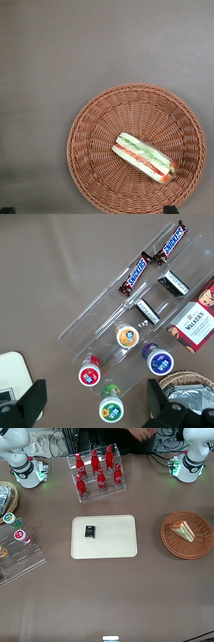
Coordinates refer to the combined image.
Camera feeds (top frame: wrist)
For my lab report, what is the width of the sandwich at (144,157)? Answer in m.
0.052m wide.

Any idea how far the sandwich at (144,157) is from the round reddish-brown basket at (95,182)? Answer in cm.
About 14.9cm apart.

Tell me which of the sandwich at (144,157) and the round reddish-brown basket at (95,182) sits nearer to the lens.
The sandwich, by the look of it.

